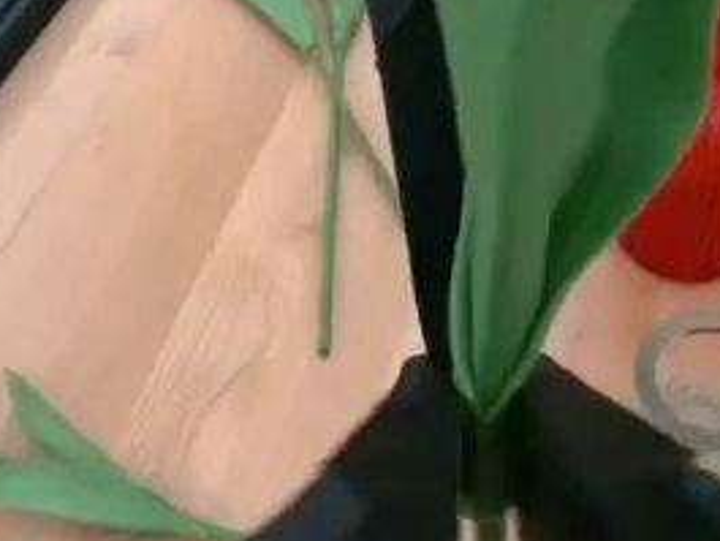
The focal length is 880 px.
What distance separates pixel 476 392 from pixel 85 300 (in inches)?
12.40

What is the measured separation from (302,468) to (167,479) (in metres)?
0.051

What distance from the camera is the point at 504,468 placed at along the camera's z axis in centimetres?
10.1

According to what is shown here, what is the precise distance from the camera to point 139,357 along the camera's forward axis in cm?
36.3

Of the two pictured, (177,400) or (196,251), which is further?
(196,251)

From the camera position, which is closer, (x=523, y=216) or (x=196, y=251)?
(x=523, y=216)

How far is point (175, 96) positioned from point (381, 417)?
396 millimetres

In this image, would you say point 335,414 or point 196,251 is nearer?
point 335,414

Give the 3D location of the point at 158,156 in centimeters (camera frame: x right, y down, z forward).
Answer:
(-9.7, -5.5, 43.1)

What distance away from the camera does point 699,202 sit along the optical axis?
31.7 cm

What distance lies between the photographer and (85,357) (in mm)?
367

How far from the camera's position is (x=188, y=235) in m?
0.399

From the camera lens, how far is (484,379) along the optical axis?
9.8 centimetres

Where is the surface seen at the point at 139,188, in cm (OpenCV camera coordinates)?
(-10.3, -3.9, 42.0)

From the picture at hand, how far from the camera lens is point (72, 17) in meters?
0.507

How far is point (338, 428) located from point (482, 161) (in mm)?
258

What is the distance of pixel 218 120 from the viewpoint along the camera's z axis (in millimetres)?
441

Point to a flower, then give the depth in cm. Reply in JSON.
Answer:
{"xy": [569, 58], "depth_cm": 8.3}
